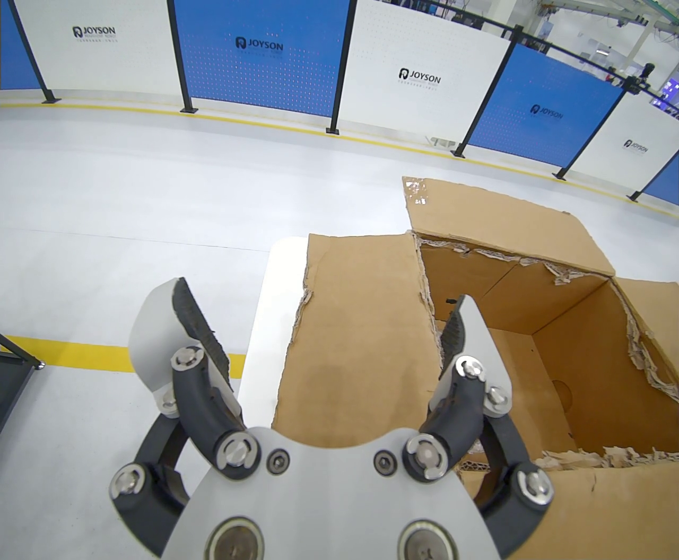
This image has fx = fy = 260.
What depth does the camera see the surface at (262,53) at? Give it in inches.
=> approx. 81 in
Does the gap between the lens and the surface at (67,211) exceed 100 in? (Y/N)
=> N
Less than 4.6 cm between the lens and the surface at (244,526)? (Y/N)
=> N
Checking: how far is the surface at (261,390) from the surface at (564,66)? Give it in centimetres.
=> approx. 361 cm
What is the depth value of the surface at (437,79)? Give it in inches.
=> approx. 87 in
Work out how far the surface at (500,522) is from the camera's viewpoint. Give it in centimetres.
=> approx. 7 cm
